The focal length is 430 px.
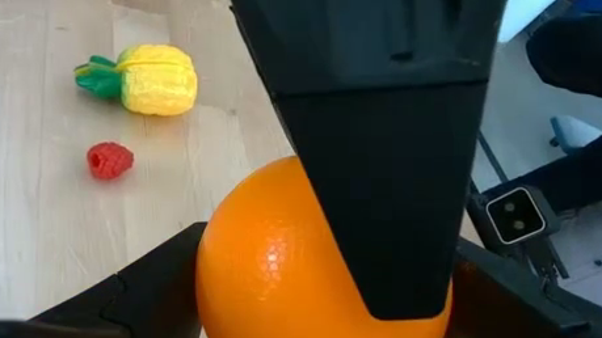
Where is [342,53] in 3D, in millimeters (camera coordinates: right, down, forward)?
(6, -16, 58)

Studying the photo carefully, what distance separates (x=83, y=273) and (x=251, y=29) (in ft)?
0.686

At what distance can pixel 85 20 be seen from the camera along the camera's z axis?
0.314 m

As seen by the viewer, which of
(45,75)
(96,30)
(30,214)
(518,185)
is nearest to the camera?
(30,214)

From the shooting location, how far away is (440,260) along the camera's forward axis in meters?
0.070

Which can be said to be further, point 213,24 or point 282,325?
point 213,24

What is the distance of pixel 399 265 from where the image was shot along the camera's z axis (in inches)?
2.77

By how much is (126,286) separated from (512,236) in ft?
1.310

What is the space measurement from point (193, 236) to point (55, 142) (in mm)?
204

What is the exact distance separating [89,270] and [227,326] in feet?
0.597

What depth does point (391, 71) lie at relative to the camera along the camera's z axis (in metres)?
0.059

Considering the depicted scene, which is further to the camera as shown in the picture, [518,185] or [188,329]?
[518,185]

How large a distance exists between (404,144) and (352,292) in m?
0.026

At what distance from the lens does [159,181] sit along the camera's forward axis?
0.272 metres

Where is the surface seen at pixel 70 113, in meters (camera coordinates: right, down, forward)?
(-0.151, -0.036, 0.265)

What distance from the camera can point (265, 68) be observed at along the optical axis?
0.189ft

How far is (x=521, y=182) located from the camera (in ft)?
1.418

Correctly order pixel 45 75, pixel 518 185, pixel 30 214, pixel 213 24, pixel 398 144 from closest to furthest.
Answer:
pixel 398 144 < pixel 30 214 < pixel 45 75 < pixel 213 24 < pixel 518 185

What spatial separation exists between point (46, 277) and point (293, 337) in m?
0.192

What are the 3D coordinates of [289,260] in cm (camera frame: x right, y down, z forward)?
(-0.2, 1.5, 7.1)

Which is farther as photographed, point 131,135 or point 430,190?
point 131,135

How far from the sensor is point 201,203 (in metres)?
0.279

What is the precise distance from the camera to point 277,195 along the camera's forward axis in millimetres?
77
